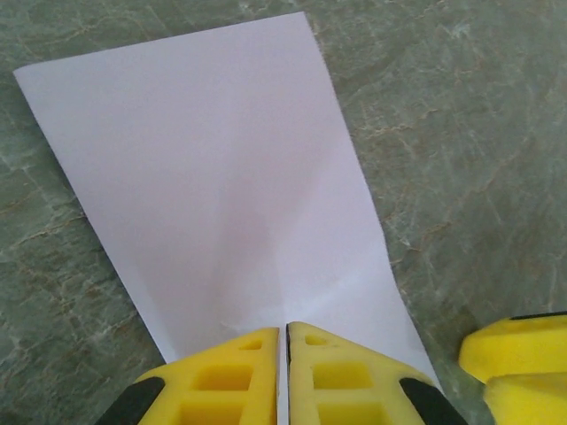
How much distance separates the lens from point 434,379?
160mm

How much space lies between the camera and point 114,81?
10.2 cm

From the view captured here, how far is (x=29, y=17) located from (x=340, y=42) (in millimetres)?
119

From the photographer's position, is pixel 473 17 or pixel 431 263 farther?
pixel 473 17

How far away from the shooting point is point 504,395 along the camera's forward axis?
12.2cm

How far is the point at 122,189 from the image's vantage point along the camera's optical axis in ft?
0.326

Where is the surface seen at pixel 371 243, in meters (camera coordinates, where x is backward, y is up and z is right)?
(-0.150, -0.013, 0.040)

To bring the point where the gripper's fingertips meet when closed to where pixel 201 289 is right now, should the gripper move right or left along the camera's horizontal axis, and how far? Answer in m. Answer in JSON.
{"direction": "left", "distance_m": 0.025}

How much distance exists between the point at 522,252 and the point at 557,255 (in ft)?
0.173

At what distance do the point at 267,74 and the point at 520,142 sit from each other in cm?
20.7

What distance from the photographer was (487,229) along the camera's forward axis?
8.00 inches

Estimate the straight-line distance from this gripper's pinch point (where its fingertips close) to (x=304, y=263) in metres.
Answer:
0.040

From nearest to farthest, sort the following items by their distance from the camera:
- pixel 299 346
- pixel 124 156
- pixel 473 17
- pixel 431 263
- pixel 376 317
pixel 299 346
pixel 124 156
pixel 376 317
pixel 431 263
pixel 473 17

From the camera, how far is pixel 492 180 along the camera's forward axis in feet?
0.702

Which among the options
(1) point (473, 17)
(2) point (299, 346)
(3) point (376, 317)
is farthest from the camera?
(1) point (473, 17)

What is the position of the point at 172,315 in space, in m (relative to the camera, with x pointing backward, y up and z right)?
(-0.102, -0.030, -0.031)

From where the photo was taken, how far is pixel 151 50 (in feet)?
0.361

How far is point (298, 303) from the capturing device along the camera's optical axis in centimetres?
12.5

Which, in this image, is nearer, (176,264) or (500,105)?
(176,264)

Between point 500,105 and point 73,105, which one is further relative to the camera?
point 500,105

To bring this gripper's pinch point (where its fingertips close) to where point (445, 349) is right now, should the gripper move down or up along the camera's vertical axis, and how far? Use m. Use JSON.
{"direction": "down", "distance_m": 0.031}

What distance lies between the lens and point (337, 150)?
146 mm

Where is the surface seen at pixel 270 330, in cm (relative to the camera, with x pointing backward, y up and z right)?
(-8.6, -2.9, -0.2)

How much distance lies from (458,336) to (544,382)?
0.182ft

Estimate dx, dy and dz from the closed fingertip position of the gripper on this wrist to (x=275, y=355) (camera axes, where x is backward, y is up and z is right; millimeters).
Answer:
(19, 4, -2)

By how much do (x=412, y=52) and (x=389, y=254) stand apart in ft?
0.373

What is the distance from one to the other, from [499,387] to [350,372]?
8.9cm
